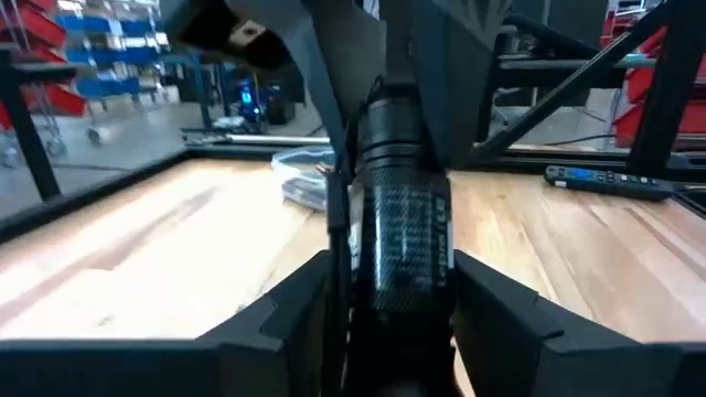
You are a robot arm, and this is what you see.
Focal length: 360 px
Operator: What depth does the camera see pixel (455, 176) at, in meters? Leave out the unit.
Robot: 0.535
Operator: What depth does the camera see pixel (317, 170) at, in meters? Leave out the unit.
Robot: 0.504
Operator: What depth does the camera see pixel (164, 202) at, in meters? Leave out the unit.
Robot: 0.468
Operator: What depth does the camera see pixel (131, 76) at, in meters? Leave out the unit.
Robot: 4.084
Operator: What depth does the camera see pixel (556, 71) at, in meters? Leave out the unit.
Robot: 0.865
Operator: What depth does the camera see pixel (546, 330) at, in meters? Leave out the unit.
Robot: 0.061
